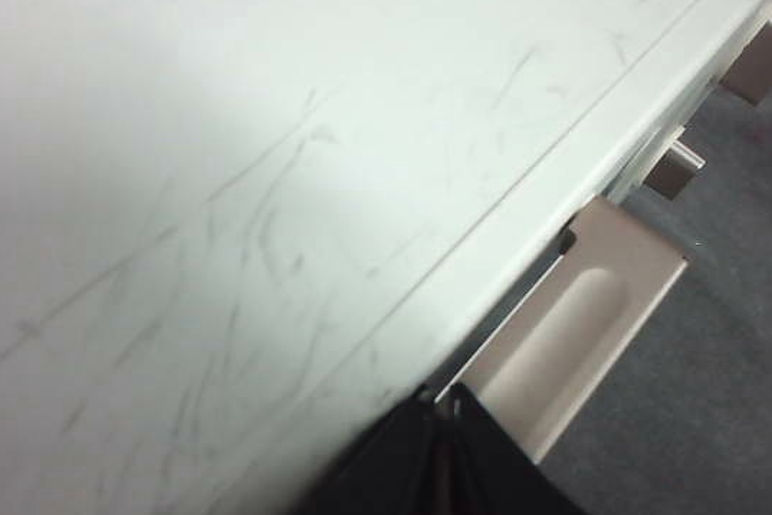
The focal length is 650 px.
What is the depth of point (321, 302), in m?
0.118
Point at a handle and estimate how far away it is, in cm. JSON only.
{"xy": [582, 325], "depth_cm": 13.9}
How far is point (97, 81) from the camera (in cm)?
12.7
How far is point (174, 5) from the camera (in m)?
0.136
